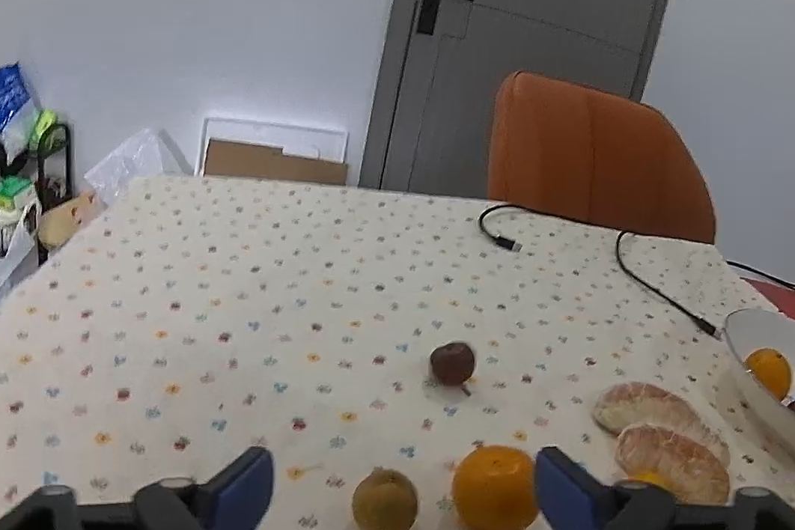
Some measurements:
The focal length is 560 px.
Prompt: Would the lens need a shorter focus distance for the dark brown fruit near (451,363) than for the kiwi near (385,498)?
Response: No.

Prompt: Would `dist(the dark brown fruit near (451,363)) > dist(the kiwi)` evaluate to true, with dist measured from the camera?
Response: Yes.

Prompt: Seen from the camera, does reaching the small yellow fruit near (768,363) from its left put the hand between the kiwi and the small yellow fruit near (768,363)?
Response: Yes.

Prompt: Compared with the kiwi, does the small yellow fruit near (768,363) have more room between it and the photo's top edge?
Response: No.

